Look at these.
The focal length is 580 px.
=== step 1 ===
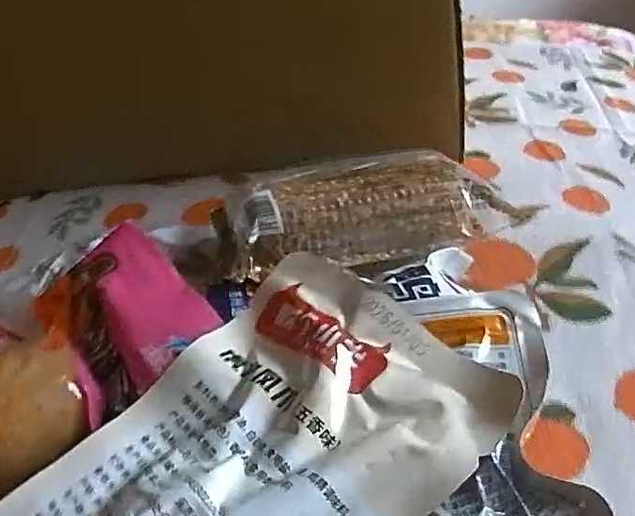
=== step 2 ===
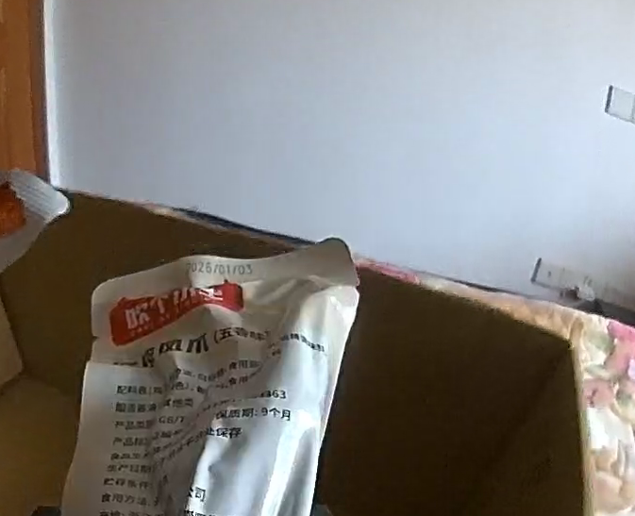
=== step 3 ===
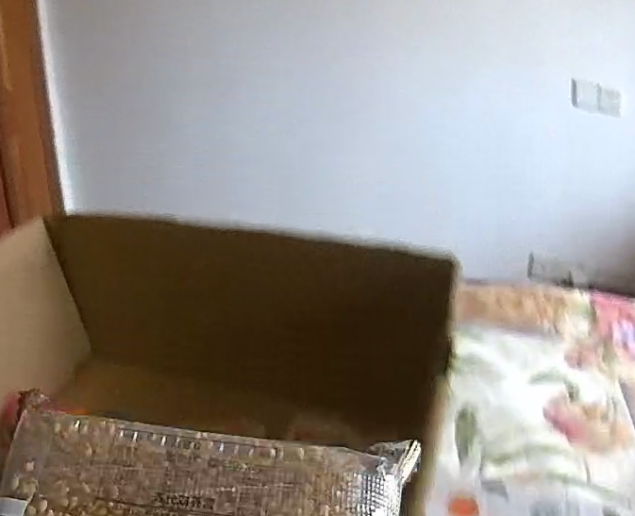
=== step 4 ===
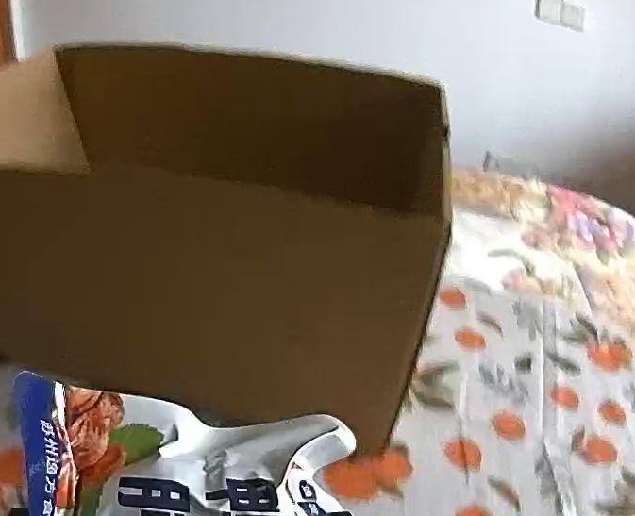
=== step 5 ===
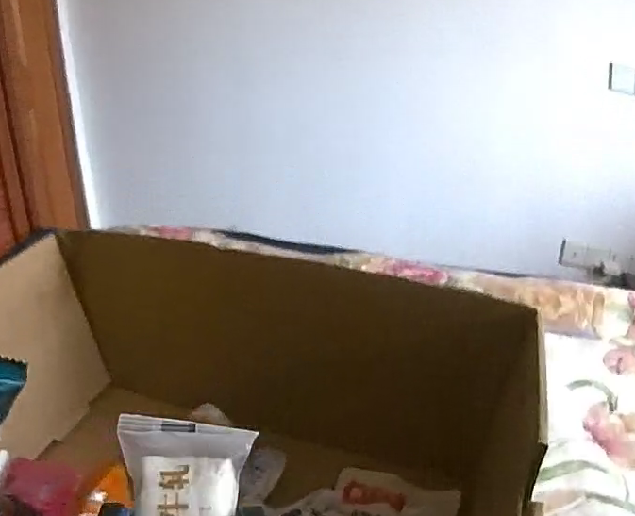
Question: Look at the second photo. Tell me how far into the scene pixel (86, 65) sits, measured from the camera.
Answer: About 1898 mm.

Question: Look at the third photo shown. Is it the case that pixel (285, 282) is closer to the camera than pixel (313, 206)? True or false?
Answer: True.

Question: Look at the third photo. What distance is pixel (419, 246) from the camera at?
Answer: About 2007 mm.

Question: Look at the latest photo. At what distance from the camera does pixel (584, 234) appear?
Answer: About 1812 mm.

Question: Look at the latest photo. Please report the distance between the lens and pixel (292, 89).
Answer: About 1876 mm.

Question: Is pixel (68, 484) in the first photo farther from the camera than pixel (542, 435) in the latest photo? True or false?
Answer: False.

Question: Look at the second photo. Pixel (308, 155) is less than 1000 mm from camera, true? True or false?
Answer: False.

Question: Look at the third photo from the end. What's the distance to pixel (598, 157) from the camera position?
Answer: About 1758 mm.

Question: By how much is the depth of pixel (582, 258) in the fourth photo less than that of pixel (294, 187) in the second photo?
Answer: 863 mm.

